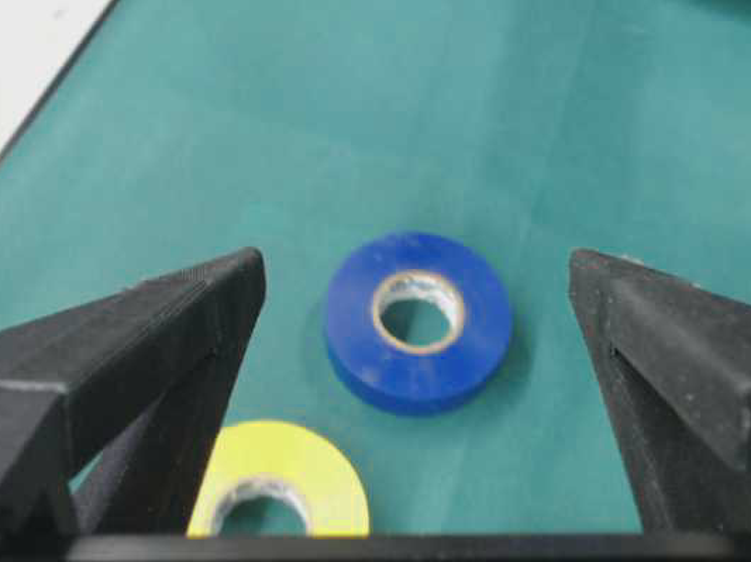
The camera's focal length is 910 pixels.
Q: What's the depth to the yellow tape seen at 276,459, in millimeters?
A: 314 mm
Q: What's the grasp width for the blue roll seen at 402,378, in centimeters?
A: 7.1 cm
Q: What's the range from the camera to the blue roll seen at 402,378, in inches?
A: 13.2 in
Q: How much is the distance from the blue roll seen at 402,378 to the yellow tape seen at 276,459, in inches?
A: 2.1 in
